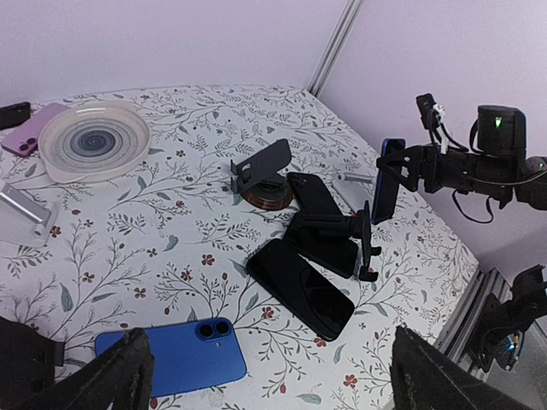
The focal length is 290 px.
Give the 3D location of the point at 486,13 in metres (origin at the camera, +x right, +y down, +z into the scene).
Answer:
(0.482, -0.419, 0.430)

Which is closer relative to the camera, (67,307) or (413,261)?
(67,307)

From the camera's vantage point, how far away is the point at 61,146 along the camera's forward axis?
364 mm

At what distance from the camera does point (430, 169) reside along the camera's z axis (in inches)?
14.40

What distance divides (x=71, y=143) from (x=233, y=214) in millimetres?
282

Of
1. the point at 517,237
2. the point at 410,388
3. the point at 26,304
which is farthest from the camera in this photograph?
the point at 517,237

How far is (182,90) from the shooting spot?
0.602 m

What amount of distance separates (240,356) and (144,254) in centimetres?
15.9

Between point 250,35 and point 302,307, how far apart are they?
601mm

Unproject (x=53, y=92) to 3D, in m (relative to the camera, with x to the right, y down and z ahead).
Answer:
(-0.424, -0.211, 0.433)

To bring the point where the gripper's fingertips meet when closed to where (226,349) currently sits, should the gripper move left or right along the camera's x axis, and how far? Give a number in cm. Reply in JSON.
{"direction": "left", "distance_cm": 4.6}

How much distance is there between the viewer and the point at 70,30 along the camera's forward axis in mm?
373

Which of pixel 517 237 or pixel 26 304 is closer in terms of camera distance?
pixel 26 304

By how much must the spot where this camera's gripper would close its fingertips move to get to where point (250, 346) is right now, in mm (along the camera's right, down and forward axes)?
(-22, 105, 194)

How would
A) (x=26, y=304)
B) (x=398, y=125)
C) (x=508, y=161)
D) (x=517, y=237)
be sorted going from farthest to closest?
(x=398, y=125), (x=517, y=237), (x=508, y=161), (x=26, y=304)

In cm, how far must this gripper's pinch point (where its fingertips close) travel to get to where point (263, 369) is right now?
21.9

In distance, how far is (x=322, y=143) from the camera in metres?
0.640

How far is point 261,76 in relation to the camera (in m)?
0.738

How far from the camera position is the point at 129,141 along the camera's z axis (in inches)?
16.59

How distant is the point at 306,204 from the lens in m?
0.457

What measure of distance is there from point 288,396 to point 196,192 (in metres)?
0.295

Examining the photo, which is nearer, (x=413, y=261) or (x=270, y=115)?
(x=413, y=261)

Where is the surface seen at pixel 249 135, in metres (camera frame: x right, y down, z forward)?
(-0.041, -0.129, 0.562)

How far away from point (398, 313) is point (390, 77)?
1.929 ft

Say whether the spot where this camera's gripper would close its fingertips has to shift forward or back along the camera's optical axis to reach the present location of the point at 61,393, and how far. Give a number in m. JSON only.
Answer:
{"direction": "back", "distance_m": 0.045}

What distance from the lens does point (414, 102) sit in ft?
2.116

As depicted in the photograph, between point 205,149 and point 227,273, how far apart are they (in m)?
0.237
